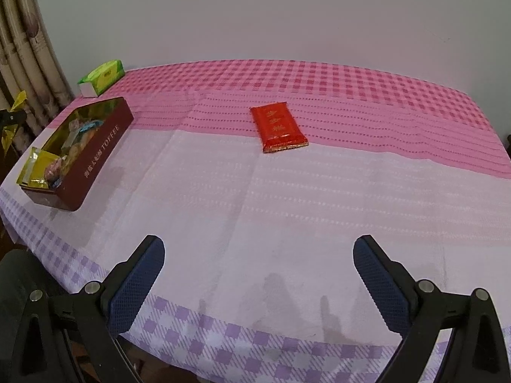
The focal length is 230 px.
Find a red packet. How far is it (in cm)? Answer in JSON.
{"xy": [277, 128], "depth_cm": 32.5}
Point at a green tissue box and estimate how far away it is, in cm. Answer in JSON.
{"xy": [109, 73], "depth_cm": 55.5}
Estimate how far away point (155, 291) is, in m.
0.194
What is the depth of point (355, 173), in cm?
27.1
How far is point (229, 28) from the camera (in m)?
0.488
